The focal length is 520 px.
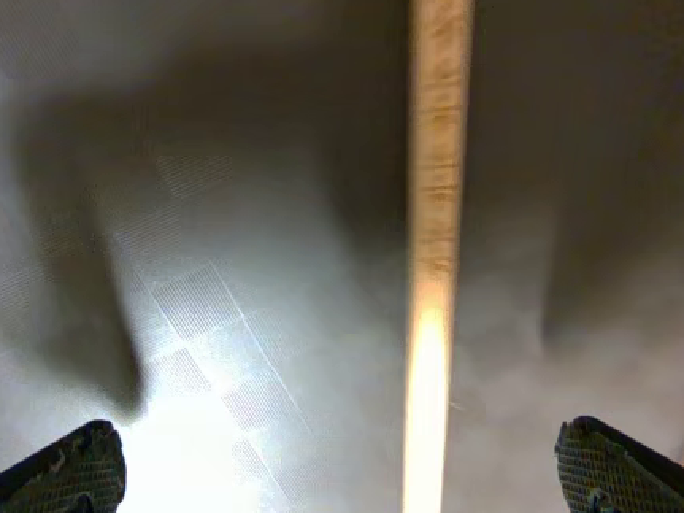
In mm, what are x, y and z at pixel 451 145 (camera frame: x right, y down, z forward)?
(20, -20, 93)

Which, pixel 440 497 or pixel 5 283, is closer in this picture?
pixel 5 283

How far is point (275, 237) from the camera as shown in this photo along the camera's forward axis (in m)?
0.096

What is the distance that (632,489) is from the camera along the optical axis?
0.073 meters

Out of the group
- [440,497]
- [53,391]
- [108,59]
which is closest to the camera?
[108,59]

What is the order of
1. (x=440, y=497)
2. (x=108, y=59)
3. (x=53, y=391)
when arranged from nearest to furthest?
(x=108, y=59)
(x=53, y=391)
(x=440, y=497)

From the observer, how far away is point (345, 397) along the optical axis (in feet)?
0.368

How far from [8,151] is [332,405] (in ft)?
0.255

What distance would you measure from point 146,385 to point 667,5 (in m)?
0.120

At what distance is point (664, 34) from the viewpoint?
0.306 feet

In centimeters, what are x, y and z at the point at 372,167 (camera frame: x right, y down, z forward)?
(0.5, -1.6, 9.3)

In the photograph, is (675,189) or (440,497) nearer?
(675,189)

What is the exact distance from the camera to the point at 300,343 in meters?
0.105

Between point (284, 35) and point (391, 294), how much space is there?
0.170 ft

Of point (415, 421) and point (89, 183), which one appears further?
point (415, 421)

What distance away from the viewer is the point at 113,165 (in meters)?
0.086

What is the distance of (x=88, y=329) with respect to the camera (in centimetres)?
9.6

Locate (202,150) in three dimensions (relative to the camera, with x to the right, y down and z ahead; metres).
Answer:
(-0.024, -0.018, 0.087)

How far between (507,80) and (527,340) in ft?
0.185

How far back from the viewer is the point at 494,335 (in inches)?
4.44

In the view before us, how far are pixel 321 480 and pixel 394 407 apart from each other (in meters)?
0.026

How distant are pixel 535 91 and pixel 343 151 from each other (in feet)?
0.119

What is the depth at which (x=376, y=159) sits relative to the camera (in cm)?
9.3
